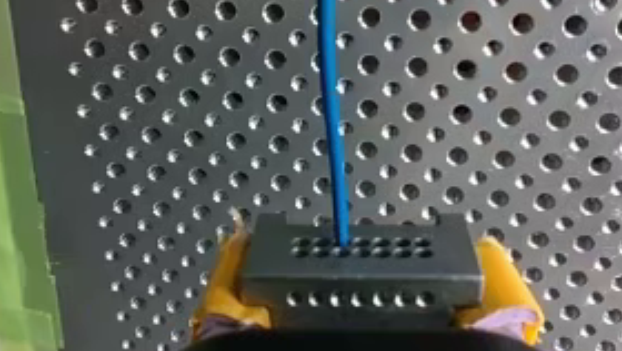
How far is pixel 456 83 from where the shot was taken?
27.5 cm

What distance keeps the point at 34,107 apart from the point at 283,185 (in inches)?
4.73

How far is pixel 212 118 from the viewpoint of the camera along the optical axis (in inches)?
12.09

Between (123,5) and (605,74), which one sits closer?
(605,74)

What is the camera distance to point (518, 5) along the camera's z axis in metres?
0.256

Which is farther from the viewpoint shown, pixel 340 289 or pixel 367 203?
pixel 367 203

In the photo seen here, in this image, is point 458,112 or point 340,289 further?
point 458,112

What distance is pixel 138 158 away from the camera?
322mm

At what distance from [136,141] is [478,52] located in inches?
6.32

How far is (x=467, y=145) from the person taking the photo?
28.7cm

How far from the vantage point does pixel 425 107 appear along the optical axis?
283 mm

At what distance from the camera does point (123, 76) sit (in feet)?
0.996

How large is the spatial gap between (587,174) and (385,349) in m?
0.232

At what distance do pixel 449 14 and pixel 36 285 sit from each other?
0.857ft

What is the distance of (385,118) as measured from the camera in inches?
11.36

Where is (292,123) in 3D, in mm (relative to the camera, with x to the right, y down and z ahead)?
(-8, -23, 298)

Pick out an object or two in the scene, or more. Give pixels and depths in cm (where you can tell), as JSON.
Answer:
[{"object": "blue cable", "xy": [332, 78]}, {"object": "perforated table", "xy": [600, 101], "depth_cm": 26.8}, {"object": "connector", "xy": [363, 265], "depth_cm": 11.5}]

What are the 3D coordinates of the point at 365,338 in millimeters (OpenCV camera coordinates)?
(7, 20, 82)
